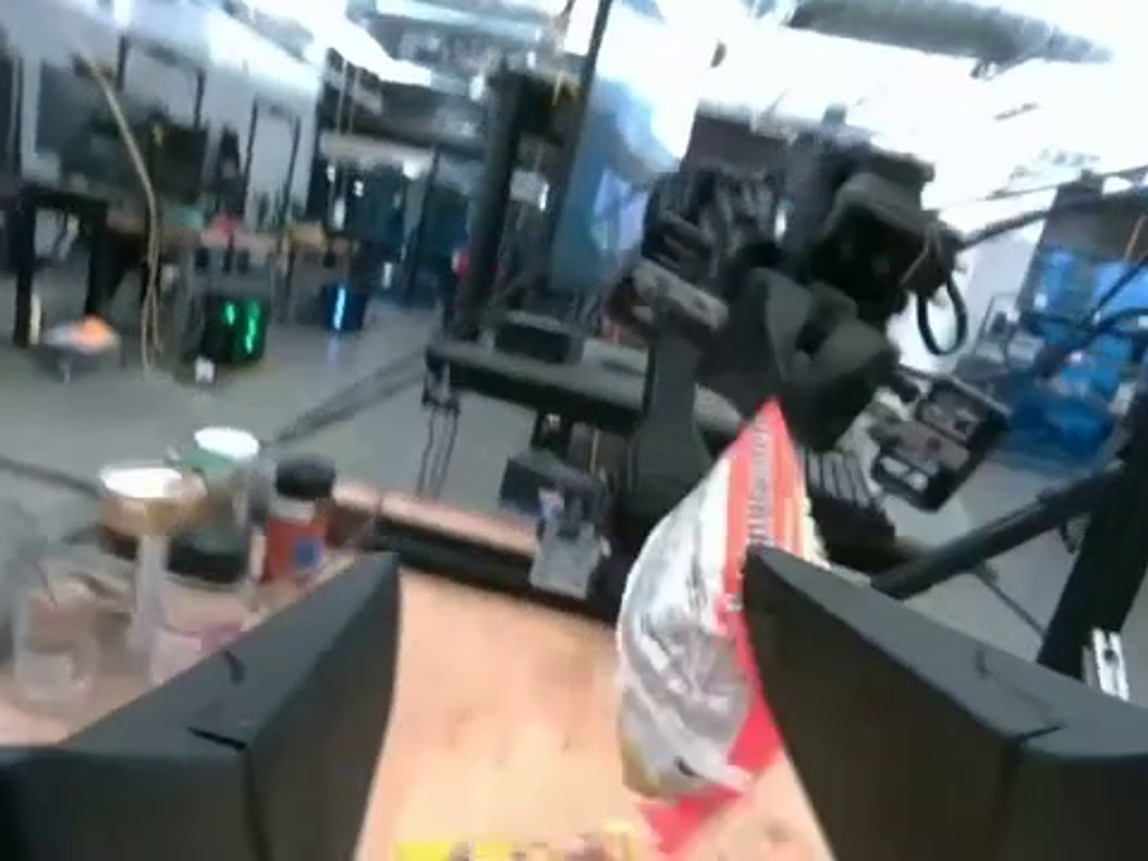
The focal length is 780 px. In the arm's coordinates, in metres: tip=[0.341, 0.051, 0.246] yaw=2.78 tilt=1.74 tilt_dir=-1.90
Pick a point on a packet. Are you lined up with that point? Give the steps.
Packet: at (701, 627)
Where the gripper would land if it went straight down: below the image
Error right in the image ~ 0.024 m
Error up in the image ~ 0.007 m
Image right, in the arm's axes = (cos(yaw), sin(yaw)) = (cos(2.78), sin(2.78)) = (-0.935, 0.354)
Image up, in the arm's axes = (-sin(yaw), cos(yaw)) = (-0.354, -0.935)
Move = error right * image right + error up * image up = 0.024 * (-0.935, 0.354) + 0.007 * (-0.354, -0.935) = (-0.025, 0.002) m
Goal = tip + move = (0.341, 0.051) + (-0.025, 0.002) = (0.316, 0.053) m
Distance to move = sqrt((-0.025)**2 + 0.002**2) = 0.025 m
Lined up (within 0.02 m)? 0.025 >= 0.02, so no
